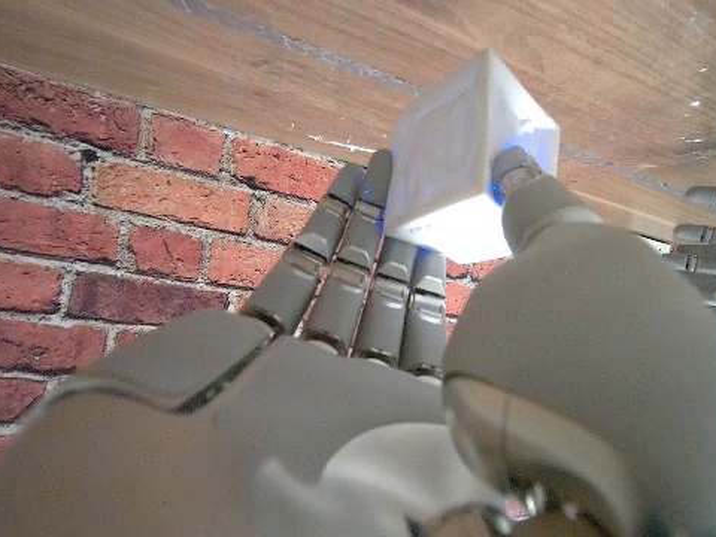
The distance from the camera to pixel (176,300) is 503 mm.
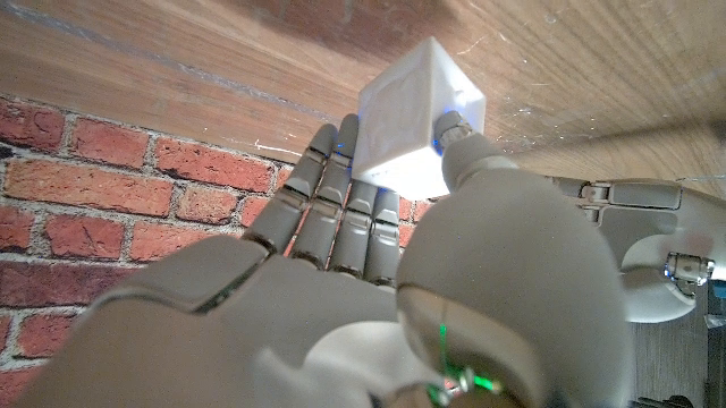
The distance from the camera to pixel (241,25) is 167 mm.
